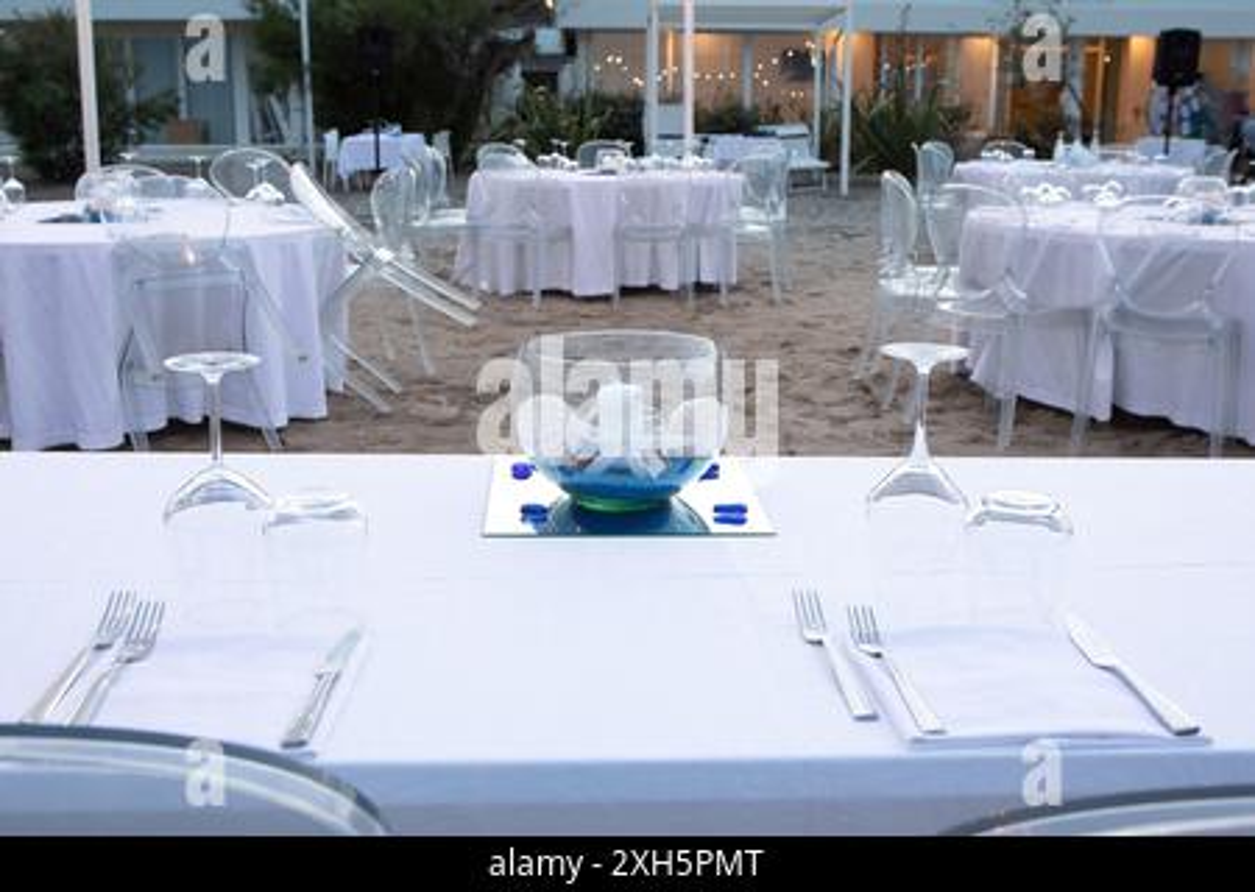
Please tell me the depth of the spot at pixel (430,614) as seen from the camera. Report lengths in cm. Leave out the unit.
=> 147
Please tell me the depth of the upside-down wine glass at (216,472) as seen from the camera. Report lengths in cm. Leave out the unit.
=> 166
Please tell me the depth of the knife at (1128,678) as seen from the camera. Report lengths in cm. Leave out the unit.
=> 137
